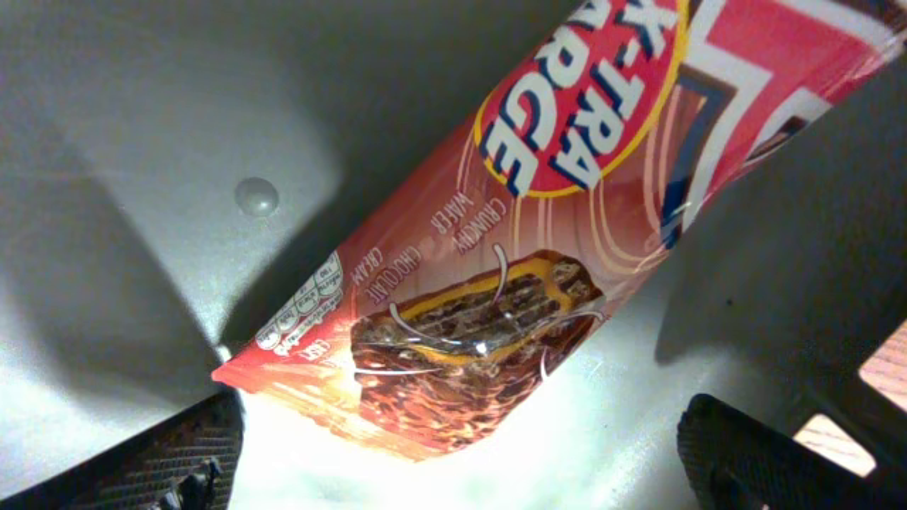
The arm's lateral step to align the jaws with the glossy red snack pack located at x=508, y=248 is 9 millimeters right.
